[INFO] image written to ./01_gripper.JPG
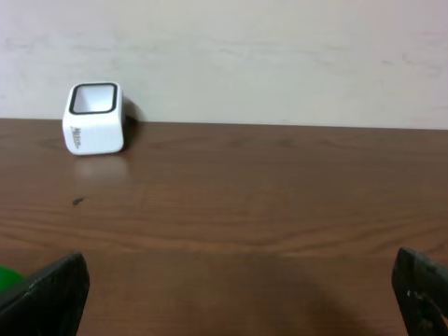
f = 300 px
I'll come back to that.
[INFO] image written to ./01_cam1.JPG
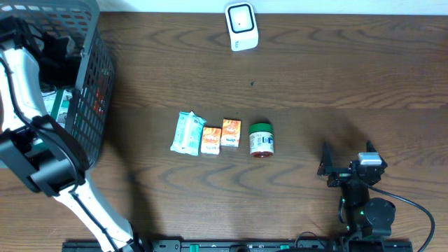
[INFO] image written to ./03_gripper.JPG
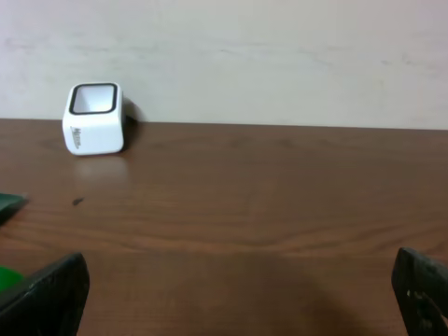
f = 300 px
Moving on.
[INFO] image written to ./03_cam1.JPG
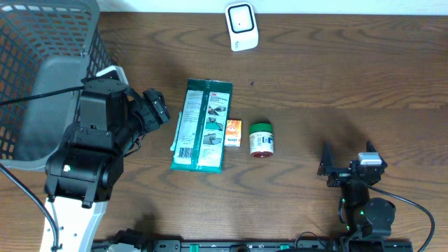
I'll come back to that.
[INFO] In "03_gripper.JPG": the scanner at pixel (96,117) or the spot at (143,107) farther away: The spot at (143,107)
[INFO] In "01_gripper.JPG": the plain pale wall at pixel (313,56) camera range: 54.3 cm
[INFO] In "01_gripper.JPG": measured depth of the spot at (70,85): 59.4 cm
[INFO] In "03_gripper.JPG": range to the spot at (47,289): 7.9 cm
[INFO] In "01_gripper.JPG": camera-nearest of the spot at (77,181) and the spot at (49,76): The spot at (77,181)
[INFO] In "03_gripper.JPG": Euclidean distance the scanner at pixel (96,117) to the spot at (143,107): 14.0 cm
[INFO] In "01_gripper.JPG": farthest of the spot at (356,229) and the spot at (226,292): The spot at (356,229)
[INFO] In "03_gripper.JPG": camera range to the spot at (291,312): 26.1 cm
